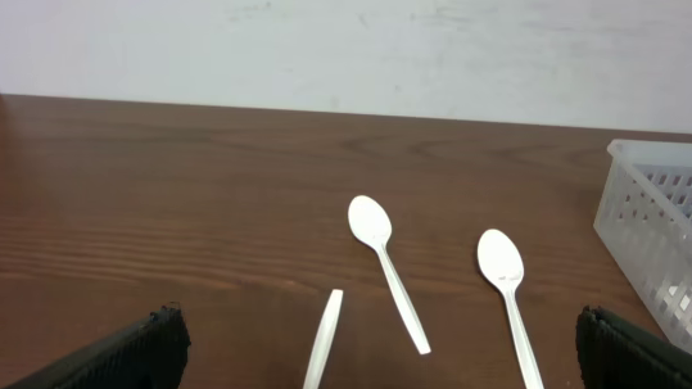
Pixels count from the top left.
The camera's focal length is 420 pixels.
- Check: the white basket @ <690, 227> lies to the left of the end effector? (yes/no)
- no
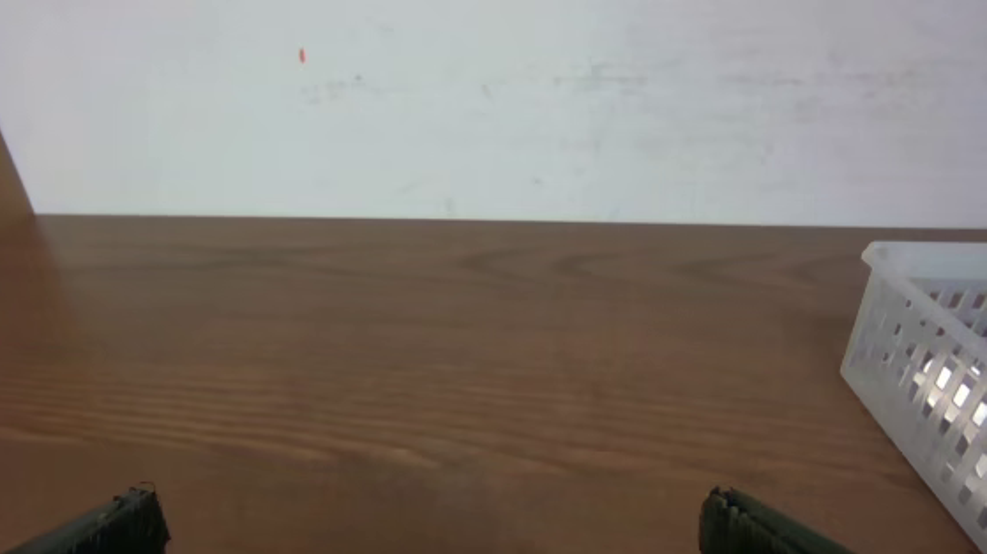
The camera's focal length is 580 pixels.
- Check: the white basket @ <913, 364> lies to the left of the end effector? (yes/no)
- no
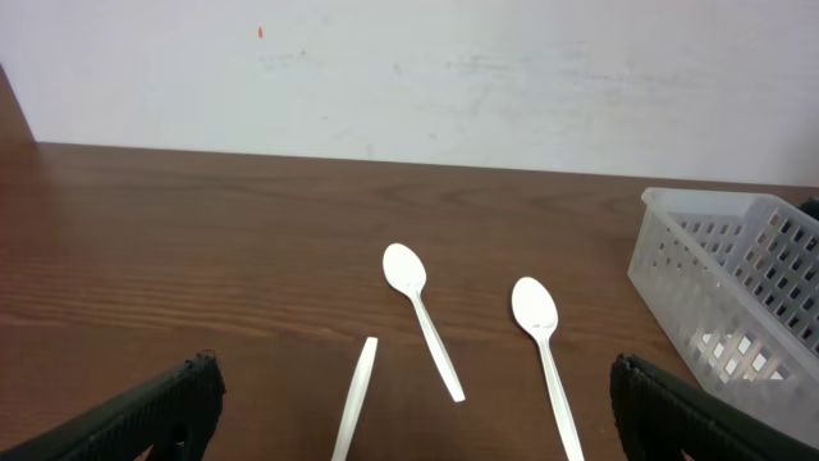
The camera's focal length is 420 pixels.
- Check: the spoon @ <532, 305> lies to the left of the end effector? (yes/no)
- no
